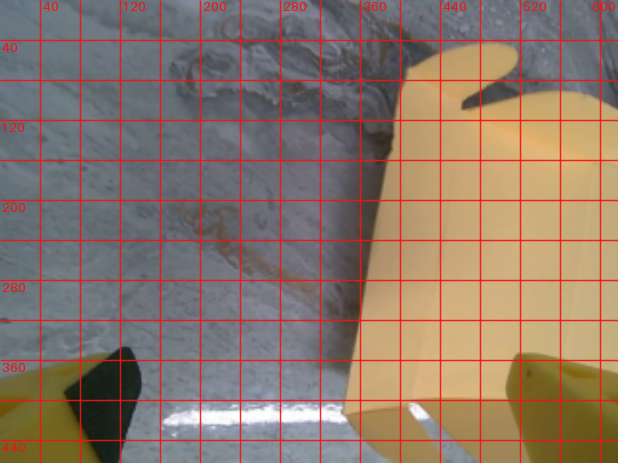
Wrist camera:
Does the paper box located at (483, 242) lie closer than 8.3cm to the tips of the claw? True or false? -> False.
